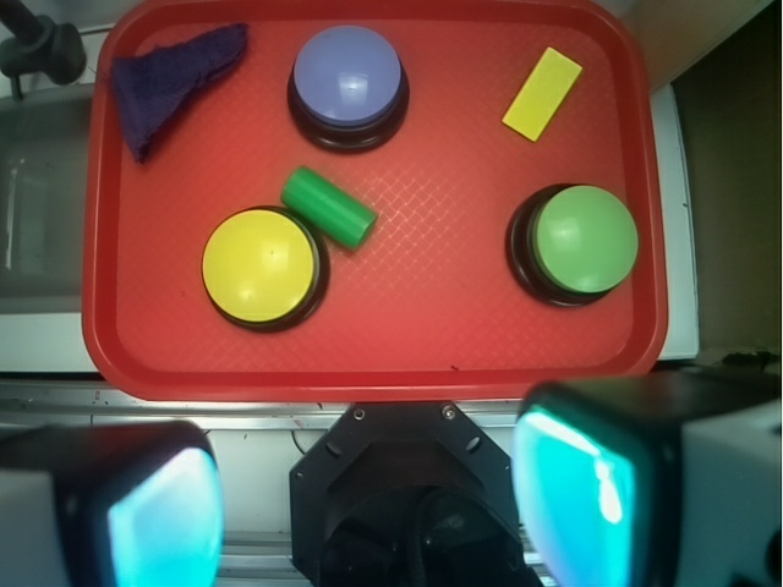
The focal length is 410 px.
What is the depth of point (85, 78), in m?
0.29
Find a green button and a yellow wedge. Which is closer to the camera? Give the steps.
Green button: at (586, 237), depth ≈ 25.3 cm
Yellow wedge: at (542, 93), depth ≈ 28.2 cm
Comparison: 25.3 < 28.2
Closer: green button
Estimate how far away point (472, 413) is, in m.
0.29
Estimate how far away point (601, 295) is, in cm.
26.7
